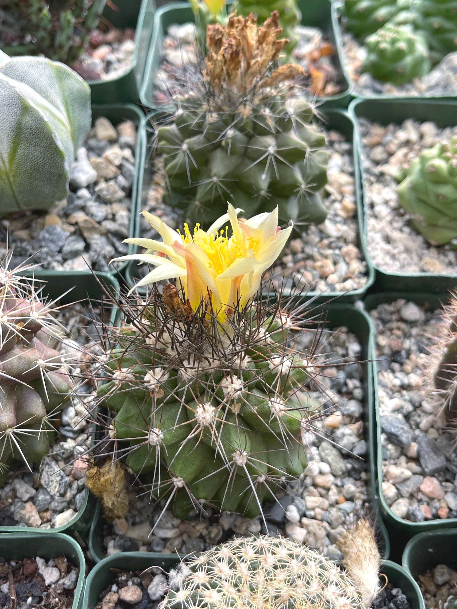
the yellow cactus flower at (x=213, y=257) longest visible dimension: 4 cm.
the columnar spiny cactus at (x=244, y=133) width: 5 cm.
larger camera distance the columnar spiny cactus at (x=244, y=133) or the yellow cactus flower at (x=213, y=257): The columnar spiny cactus.
viewer distance to the gray gravel stone at (x=430, y=455): 21 cm.
